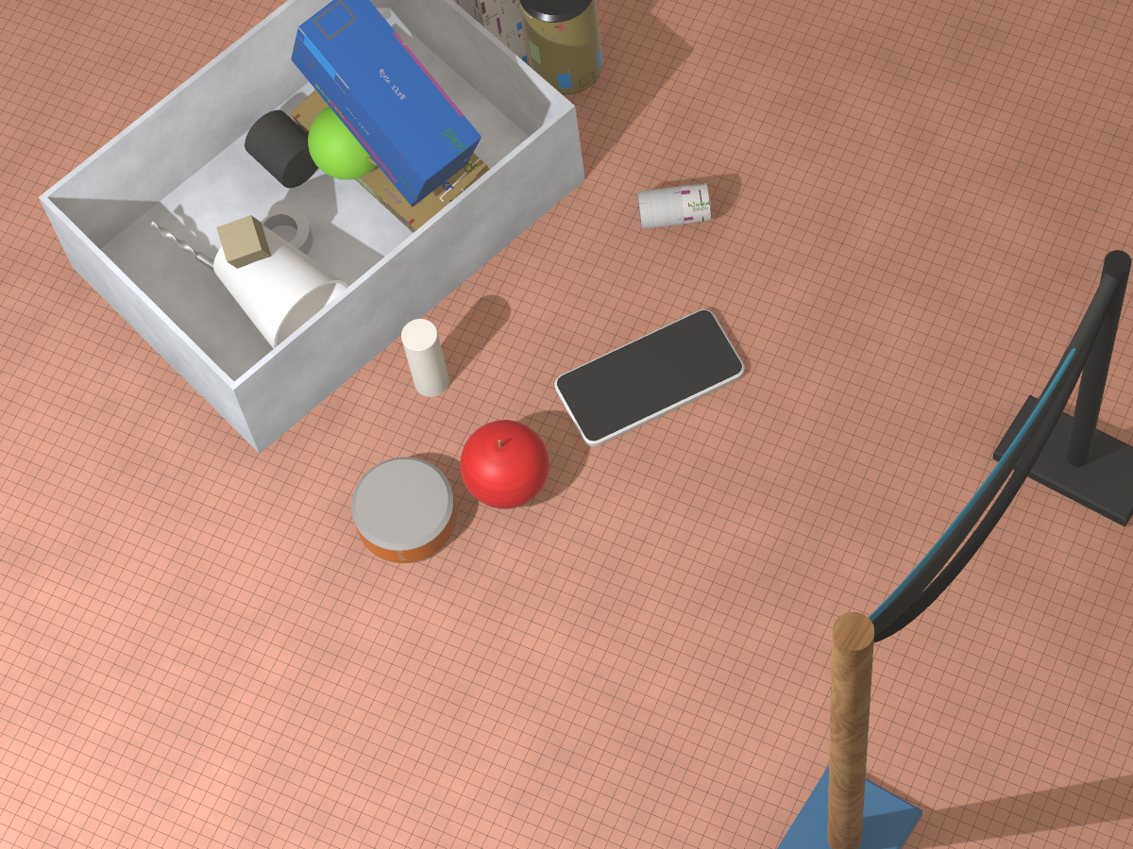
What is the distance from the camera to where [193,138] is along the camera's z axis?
2.413 m

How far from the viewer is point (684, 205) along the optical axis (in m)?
2.367

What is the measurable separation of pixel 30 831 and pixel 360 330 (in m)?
0.493

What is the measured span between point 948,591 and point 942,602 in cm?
1.0

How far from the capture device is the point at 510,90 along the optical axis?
2.397m

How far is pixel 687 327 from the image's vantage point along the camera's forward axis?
2338 mm

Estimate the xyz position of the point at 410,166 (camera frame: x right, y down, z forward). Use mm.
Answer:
(-128, -211, 2241)

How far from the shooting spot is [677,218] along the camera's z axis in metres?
2.372

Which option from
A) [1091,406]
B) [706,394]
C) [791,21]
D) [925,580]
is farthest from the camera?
[791,21]

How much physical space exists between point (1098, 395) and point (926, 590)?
0.972 ft

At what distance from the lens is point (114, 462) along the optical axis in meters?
2.333

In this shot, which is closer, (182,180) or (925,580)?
(925,580)

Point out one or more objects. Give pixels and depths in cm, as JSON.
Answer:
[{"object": "can", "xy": [404, 509], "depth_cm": 225.3}, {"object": "phone", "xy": [649, 377], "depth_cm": 232.0}]

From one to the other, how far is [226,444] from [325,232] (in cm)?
21.8

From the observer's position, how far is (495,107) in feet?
8.068

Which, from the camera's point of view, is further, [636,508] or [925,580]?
[636,508]

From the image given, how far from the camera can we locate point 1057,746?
2156 mm

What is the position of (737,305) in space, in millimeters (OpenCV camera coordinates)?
(147, -103, 2354)
